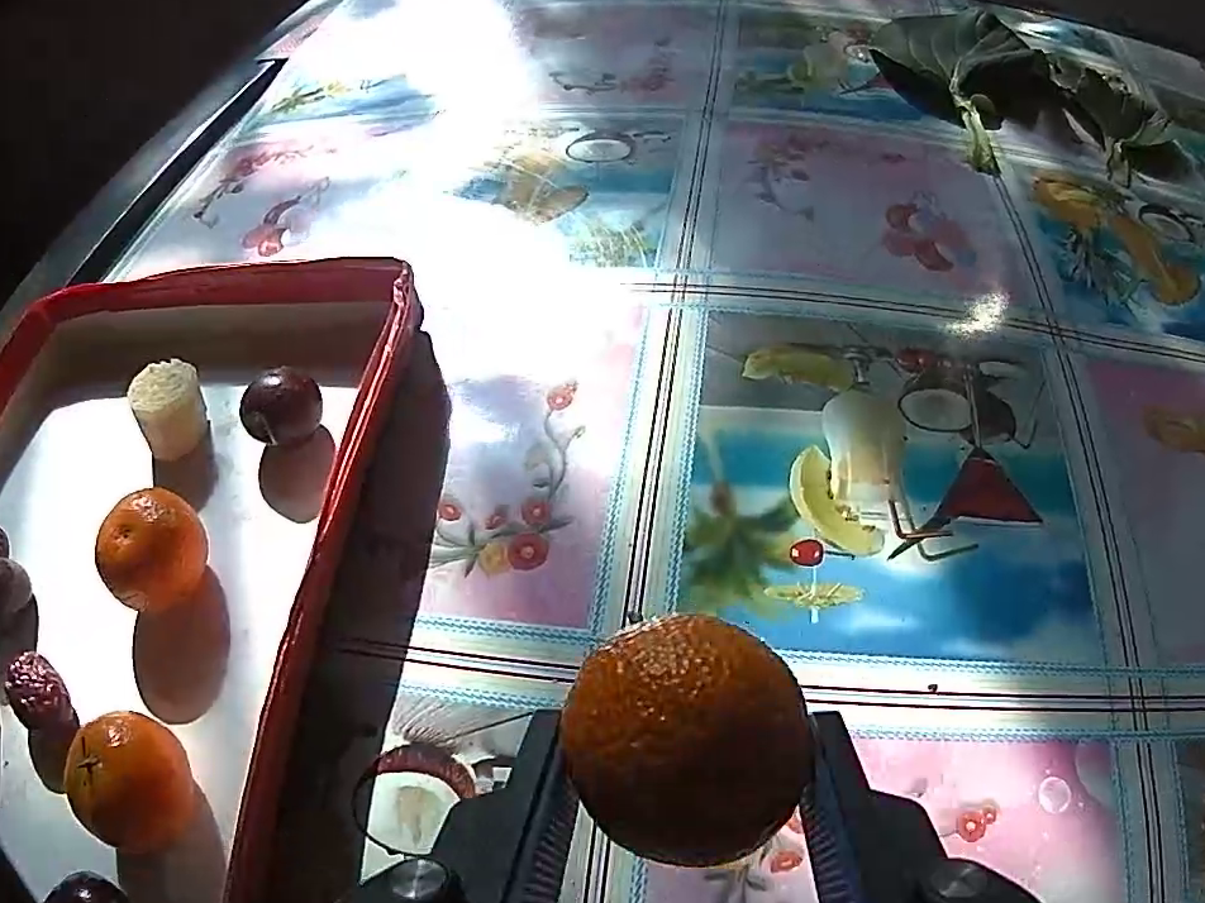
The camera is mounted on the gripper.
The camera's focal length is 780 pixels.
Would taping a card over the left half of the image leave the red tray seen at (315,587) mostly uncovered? no
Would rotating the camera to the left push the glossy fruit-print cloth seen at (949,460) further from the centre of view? yes
